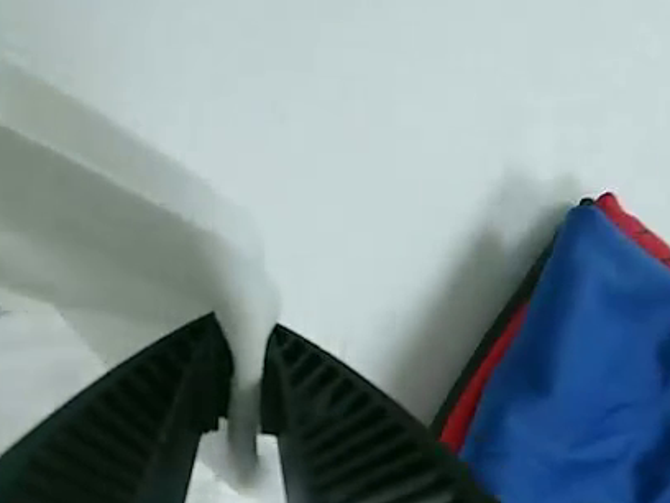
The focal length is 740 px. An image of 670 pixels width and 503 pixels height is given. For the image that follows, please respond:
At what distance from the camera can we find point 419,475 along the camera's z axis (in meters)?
0.09

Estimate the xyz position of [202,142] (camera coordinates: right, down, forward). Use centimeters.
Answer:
(-5.3, -4.4, 29.2)

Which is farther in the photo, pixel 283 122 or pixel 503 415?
pixel 283 122

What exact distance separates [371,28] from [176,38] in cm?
8.3

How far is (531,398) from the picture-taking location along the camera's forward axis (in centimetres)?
25.2

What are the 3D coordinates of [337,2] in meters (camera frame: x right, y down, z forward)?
(0.001, -0.106, 0.314)

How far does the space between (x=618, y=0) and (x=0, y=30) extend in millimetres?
268

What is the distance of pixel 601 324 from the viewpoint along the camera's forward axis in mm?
273

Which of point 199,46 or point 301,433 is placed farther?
point 199,46

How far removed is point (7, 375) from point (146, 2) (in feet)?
0.51

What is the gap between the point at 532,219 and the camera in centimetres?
32.0

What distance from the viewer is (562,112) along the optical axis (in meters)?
0.33

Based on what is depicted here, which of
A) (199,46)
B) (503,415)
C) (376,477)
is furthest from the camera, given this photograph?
(199,46)

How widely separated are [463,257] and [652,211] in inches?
3.54

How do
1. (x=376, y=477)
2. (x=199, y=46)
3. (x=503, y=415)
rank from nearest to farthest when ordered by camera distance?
(x=376, y=477) → (x=503, y=415) → (x=199, y=46)

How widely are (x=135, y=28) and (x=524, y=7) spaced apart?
17.1 cm

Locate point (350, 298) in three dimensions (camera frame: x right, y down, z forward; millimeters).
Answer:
(6, 19, 297)

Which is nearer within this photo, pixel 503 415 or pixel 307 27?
pixel 503 415

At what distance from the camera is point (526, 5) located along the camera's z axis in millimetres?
334

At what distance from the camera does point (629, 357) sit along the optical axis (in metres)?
0.28

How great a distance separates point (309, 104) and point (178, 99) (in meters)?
0.05

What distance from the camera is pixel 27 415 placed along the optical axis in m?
0.26

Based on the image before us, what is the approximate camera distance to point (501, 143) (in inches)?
12.68
